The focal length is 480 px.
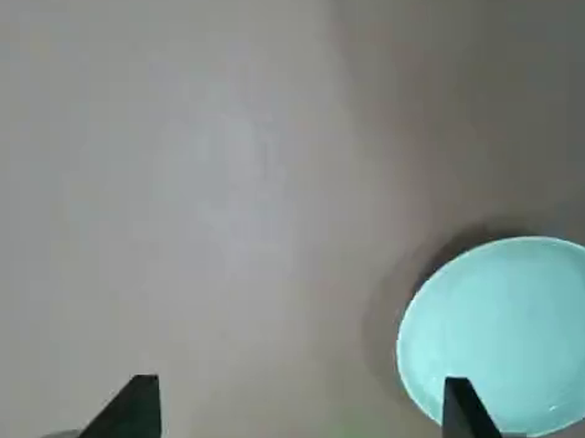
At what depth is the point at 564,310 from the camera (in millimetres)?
385

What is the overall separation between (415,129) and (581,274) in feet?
0.59

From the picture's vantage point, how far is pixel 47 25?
0.35 meters

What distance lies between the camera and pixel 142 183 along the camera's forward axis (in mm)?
387

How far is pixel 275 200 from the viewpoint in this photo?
380mm

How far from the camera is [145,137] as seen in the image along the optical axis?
0.37 m

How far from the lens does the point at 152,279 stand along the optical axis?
0.41m

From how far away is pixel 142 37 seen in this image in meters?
0.35

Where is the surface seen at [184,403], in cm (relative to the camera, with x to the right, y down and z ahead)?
(-10.1, 17.5, 45.8)

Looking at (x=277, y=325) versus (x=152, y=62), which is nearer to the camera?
(x=152, y=62)

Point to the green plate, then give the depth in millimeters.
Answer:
(521,333), 395 millimeters

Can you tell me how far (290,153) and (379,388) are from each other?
0.23 metres

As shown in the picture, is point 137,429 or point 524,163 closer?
point 137,429

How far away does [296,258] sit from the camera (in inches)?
15.59

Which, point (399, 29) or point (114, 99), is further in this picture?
point (114, 99)

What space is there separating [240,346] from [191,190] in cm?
14.7

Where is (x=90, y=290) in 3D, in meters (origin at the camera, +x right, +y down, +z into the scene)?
(-0.173, 0.062, 0.425)

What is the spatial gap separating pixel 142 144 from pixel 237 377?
0.22 metres
